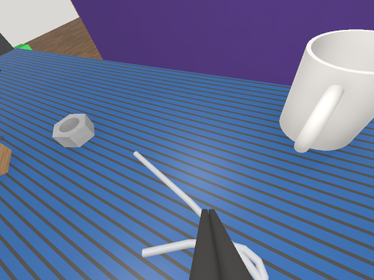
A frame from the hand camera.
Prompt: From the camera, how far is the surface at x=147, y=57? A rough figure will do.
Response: 0.64 m

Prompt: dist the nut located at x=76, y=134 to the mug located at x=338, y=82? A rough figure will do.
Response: 0.25 m

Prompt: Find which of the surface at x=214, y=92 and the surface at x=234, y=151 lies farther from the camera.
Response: The surface at x=214, y=92

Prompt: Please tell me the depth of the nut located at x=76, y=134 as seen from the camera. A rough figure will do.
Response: 0.20 m

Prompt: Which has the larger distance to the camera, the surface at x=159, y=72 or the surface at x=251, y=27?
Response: The surface at x=251, y=27

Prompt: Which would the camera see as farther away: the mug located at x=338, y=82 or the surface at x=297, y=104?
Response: The surface at x=297, y=104

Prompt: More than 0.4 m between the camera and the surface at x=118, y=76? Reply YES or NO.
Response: NO

